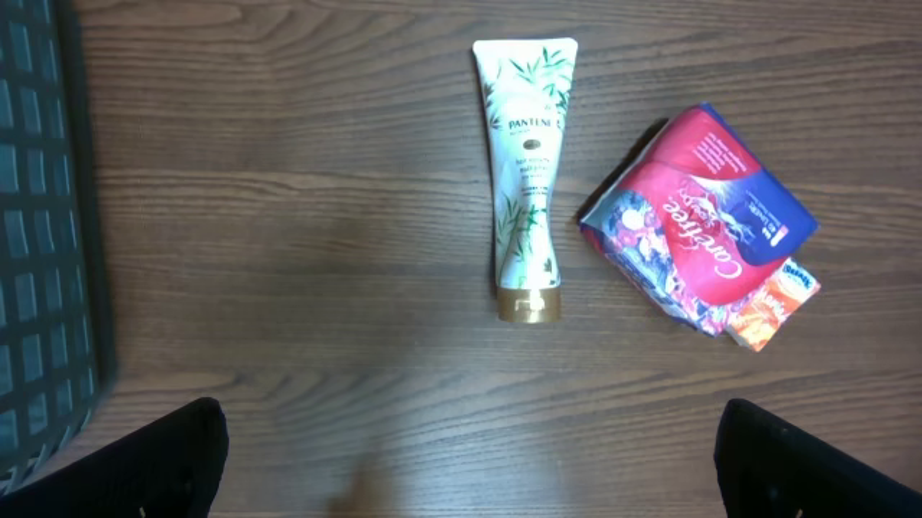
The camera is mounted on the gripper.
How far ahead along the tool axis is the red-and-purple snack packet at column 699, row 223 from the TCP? about 232 mm
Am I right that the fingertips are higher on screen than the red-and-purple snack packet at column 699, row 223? no
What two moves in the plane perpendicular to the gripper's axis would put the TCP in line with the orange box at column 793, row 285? right: 256 mm and down: 102 mm
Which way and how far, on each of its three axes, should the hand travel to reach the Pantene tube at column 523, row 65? right: 46 mm, up: 50 mm and forward: 302 mm
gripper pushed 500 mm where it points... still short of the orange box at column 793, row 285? no
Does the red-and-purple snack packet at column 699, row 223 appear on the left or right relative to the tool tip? right
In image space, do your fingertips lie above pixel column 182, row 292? no
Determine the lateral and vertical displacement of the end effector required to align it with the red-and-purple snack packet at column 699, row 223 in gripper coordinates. right: 166 mm and down: 47 mm
